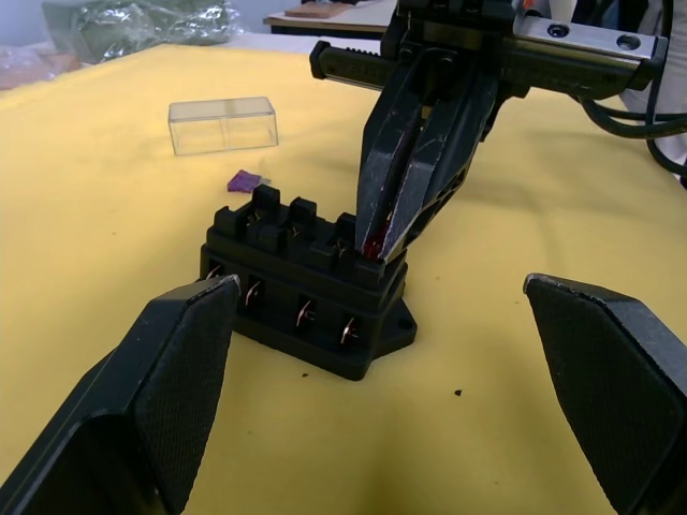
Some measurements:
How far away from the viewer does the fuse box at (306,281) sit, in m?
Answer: I'd say 0.127 m.
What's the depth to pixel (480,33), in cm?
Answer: Pixel (480,33) sits about 13.3 cm away.
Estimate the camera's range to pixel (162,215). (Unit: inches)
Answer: The camera is 8.1 in from pixel (162,215).
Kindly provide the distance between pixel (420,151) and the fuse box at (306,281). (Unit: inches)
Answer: Looks like 2.0 in.
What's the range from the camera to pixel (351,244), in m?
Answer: About 0.131 m.
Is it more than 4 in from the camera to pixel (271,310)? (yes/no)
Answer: yes
